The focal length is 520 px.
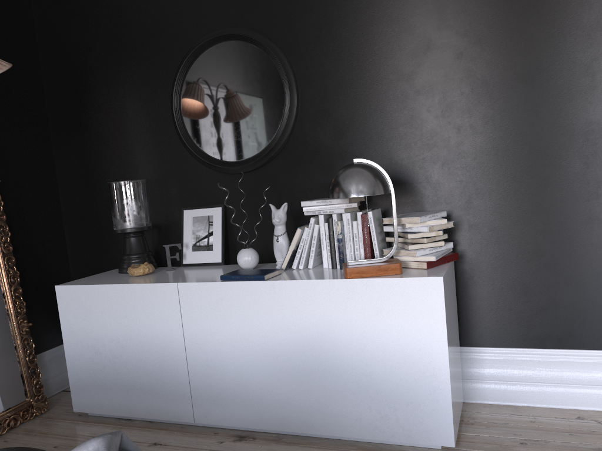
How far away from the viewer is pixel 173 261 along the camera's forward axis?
3.75 metres

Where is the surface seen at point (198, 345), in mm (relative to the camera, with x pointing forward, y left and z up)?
(2971, 585, -626)

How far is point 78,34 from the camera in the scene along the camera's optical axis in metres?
3.79

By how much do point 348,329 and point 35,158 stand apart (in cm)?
274

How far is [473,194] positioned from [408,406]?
123 centimetres

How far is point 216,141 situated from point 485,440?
93.8 inches

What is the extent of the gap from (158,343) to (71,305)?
2.20 ft

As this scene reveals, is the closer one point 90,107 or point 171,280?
point 171,280

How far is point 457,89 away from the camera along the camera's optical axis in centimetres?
291

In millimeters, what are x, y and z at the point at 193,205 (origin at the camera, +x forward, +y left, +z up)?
(3625, 746, 209)

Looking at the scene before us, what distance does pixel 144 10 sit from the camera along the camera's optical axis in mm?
3562

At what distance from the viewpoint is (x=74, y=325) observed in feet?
10.8

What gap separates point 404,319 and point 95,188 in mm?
2588

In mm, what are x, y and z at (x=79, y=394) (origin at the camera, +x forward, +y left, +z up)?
(3357, 1429, -1021)

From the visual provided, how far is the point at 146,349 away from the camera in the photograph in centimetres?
311

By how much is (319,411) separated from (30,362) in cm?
205

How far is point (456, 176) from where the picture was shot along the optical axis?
9.75 ft

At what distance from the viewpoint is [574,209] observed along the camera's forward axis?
9.11 feet

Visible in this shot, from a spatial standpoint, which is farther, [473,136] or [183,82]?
[183,82]

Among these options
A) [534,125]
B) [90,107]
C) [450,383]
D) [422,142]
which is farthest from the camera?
[90,107]

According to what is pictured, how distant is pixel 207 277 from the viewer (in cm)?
306

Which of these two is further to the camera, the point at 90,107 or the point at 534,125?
the point at 90,107

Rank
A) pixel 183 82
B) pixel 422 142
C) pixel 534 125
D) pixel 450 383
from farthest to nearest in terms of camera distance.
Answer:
pixel 183 82
pixel 422 142
pixel 534 125
pixel 450 383
